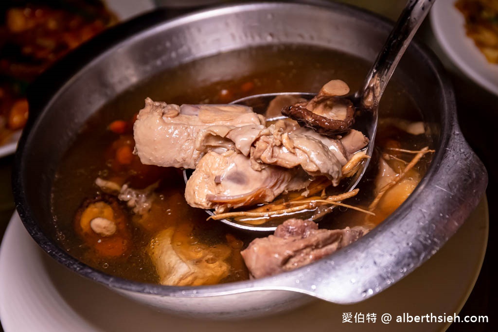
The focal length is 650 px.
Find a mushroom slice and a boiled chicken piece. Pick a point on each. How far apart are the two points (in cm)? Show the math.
Mushroom slice: at (325, 110), depth ≈ 33.4 cm
Boiled chicken piece: at (182, 130), depth ≈ 32.3 cm
Difference across the image ≈ 7.3 cm
Depth difference = 33.4 − 32.3 = 1.1 cm
Distance = √(difference across the image² + depth difference²) = √(7.3² + 1.1²) = 7.4 cm
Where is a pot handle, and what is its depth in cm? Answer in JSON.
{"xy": [398, 233], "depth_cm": 27.1}
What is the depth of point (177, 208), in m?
0.338
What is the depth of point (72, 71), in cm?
39.3
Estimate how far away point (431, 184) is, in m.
0.282
